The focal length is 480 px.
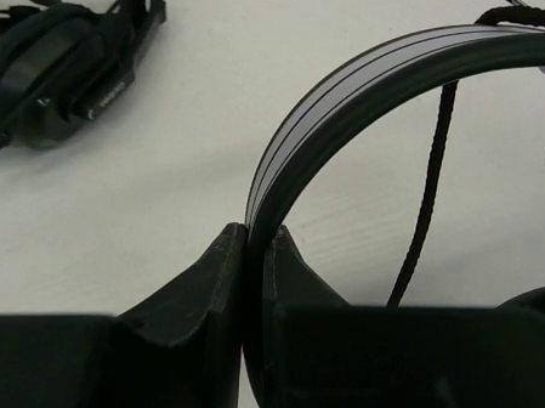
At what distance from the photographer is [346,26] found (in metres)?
0.37

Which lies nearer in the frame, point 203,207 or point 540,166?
point 203,207

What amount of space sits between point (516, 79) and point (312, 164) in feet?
1.06

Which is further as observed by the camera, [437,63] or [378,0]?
[378,0]

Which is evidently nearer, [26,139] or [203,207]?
[26,139]

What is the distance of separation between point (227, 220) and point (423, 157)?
0.15 metres

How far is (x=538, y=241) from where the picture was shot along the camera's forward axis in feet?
1.09

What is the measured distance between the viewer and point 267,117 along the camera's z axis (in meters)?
0.34

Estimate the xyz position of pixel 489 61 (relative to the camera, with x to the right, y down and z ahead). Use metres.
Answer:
(0.051, -0.033, 0.109)

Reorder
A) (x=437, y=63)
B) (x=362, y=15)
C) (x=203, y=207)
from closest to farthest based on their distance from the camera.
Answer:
1. (x=437, y=63)
2. (x=203, y=207)
3. (x=362, y=15)

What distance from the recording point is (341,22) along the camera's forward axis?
0.37 metres

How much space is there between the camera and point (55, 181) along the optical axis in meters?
0.31

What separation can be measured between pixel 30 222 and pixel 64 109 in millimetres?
76

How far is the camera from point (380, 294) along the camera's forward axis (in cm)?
30.7

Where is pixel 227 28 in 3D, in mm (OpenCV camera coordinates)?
(-34, -134, 357)

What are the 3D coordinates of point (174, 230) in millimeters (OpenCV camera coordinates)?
(-63, 16, 305)

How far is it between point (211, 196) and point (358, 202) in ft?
0.33

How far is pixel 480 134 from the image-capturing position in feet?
1.16

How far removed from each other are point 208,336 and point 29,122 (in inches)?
9.37

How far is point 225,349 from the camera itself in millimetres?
94

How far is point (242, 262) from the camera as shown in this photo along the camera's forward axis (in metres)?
0.13

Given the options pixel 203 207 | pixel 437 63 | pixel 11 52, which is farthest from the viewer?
pixel 203 207

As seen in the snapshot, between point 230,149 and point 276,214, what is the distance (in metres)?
0.21
